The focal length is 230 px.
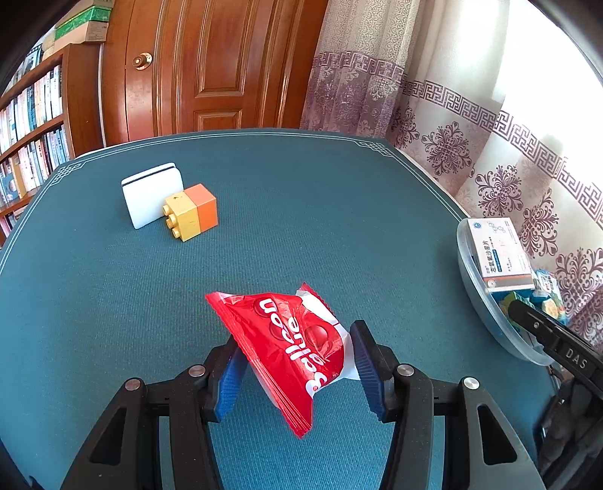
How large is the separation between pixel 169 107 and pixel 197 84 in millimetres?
139

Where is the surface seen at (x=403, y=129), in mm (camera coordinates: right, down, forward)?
(247, -336, 464)

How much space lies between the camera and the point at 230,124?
0.761m

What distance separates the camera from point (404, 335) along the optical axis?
0.167m

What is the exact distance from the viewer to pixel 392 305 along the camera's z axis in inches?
7.23

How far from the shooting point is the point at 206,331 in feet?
0.467

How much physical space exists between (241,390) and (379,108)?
0.590m

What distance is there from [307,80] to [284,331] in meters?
0.976

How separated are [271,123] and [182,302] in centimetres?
89.8

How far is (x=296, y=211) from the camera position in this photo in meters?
0.241

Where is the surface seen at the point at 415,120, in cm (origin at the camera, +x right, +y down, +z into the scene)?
(25.9, -33.7, 41.7)

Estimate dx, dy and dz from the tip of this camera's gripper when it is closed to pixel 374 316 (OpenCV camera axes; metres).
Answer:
(0.056, 0.005, 0.044)

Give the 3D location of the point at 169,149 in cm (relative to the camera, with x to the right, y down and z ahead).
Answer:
(-22.0, -19.1, 30.1)

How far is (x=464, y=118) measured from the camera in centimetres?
35.5

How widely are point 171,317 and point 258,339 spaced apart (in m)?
0.094

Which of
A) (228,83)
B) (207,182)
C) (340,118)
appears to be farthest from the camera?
(228,83)

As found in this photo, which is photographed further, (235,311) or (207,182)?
(207,182)

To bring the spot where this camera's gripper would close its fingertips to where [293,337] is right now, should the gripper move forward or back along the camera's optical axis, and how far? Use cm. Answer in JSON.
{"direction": "back", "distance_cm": 3.6}

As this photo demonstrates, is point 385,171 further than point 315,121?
No

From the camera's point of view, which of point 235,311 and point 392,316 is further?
point 392,316

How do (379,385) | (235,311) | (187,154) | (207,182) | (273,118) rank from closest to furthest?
(379,385), (235,311), (207,182), (187,154), (273,118)

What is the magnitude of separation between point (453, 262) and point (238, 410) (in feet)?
0.881

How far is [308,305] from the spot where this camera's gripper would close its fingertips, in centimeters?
2.4

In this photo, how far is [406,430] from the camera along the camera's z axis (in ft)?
0.154

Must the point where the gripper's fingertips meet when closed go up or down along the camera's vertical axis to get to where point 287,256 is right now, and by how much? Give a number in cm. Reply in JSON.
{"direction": "up", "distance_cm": 4.2}

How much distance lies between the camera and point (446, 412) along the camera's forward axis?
61 mm

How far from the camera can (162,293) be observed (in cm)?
15.2
